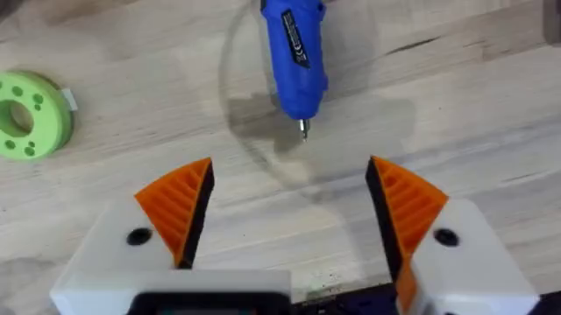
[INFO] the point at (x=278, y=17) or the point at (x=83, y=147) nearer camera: point at (x=278, y=17)
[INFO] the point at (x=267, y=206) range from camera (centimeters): 37
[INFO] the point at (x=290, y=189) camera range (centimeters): 36
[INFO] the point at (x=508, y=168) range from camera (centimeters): 36
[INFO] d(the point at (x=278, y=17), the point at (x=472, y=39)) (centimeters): 20
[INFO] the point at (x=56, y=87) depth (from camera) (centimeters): 32
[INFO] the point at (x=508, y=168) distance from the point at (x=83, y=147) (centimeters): 47
